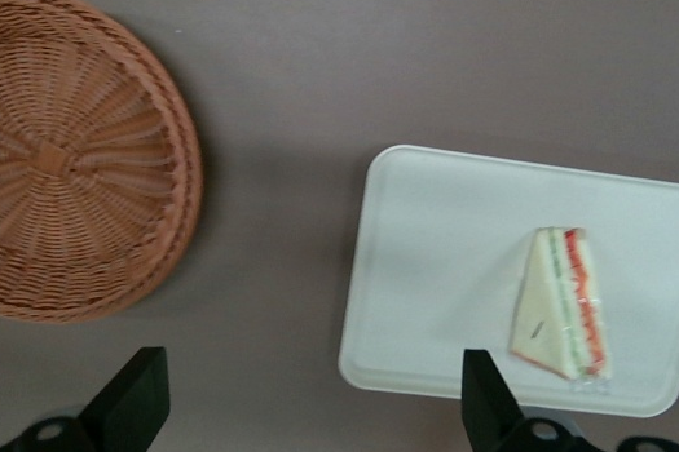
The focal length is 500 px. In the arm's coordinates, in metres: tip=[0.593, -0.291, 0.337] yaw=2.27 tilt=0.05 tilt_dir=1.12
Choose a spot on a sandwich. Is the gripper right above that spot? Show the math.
Sandwich: at (563, 305)
Spot straight below the gripper: (334, 174)
Gap right in the picture ≈ 0.210 m
Gap up in the picture ≈ -0.115 m
Picture right, in the arm's axes = (cos(yaw), sin(yaw)) = (cos(2.27), sin(2.27)) = (-0.644, 0.765)
Picture up, in the arm's axes = (-sin(yaw), cos(yaw)) = (-0.765, -0.644)
Move = gap right × picture right + gap up × picture up = 0.210 × (-0.644, 0.765) + (-0.115) × (-0.765, -0.644) = (-0.047, 0.235) m
Target = tip + move = (0.593, -0.291) + (-0.047, 0.235) = (0.546, -0.056) m
Length of the move = √((-0.047)² + 0.235²) = 0.240 m
Lined up (within 0.02 m)? 0.240 ≥ 0.02, so no
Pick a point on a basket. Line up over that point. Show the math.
Basket: at (49, 155)
Spot straight below the gripper: (334, 174)
Gap right in the picture ≈ -0.265 m
Gap up in the picture ≈ 0.024 m
Picture right, in the arm's axes = (cos(yaw), sin(yaw)) = (cos(2.27), sin(2.27)) = (-0.644, 0.765)
Picture up, in the arm's axes = (-sin(yaw), cos(yaw)) = (-0.765, -0.644)
Move = gap right × picture right + gap up × picture up = -0.265 × (-0.644, 0.765) + 0.024 × (-0.765, -0.644) = (0.152, -0.218) m
Target = tip + move = (0.593, -0.291) + (0.152, -0.218) = (0.745, -0.509) m
Length of the move = √(0.152² + (-0.218)²) = 0.266 m
Lined up before moving (within 0.02 m)? 0.266 ≥ 0.02, so no
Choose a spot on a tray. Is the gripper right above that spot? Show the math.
Tray: at (431, 265)
Spot straight below the gripper: (334, 174)
Gap right in the picture ≈ 0.097 m
Gap up in the picture ≈ -0.096 m
Picture right, in the arm's axes = (cos(yaw), sin(yaw)) = (cos(2.27), sin(2.27)) = (-0.644, 0.765)
Picture up, in the arm's axes = (-sin(yaw), cos(yaw)) = (-0.765, -0.644)
Move = gap right × picture right + gap up × picture up = 0.097 × (-0.644, 0.765) + (-0.096) × (-0.765, -0.644) = (0.011, 0.136) m
Target = tip + move = (0.593, -0.291) + (0.011, 0.136) = (0.604, -0.155) m
Length of the move = √(0.011² + 0.136²) = 0.136 m
Lined up (within 0.02 m)? 0.136 ≥ 0.02, so no
